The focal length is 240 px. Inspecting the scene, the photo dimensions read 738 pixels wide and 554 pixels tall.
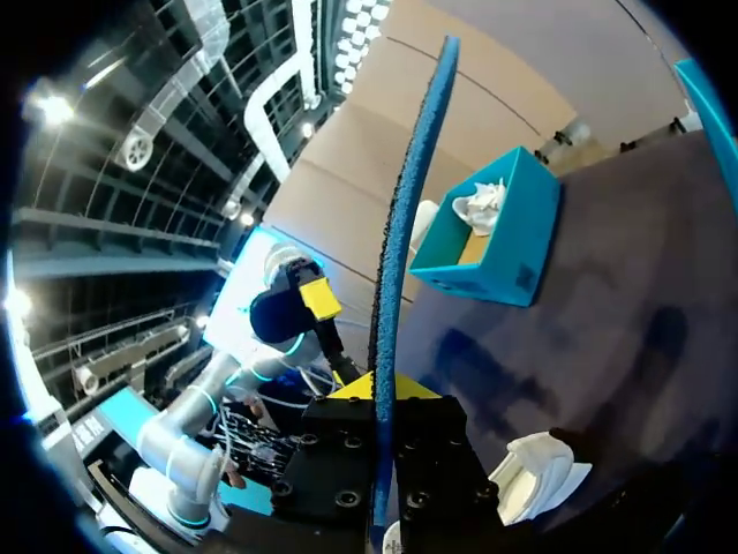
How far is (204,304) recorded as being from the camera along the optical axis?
4.872m

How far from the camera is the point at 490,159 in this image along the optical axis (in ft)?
6.596

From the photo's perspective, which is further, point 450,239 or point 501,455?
point 450,239

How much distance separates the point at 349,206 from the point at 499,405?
1.920m

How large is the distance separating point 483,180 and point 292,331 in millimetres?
565

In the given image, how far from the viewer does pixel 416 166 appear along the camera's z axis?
0.220 feet

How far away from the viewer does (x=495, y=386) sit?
371mm

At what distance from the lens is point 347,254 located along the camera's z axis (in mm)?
2025

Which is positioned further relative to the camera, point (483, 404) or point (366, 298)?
point (366, 298)

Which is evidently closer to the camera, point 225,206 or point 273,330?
point 273,330

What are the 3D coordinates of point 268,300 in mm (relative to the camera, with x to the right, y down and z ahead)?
(-144, 21, 274)

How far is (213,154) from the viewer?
10.761 feet

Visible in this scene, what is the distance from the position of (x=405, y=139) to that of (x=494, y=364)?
86.41 inches

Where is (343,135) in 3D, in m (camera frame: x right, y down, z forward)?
(-0.384, -1.339, 1.882)

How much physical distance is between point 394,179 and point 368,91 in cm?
91.9

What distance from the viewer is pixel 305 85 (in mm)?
3732

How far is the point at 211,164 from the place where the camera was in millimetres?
3348

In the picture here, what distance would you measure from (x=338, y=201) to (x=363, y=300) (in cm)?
87.9

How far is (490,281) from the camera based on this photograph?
1.268ft

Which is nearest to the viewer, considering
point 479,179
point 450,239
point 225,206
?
point 479,179

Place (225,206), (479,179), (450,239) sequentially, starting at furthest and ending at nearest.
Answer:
1. (225,206)
2. (450,239)
3. (479,179)

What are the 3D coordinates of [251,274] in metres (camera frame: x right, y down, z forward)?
(-1.019, -0.075, 1.658)

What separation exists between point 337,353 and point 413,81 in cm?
220.0
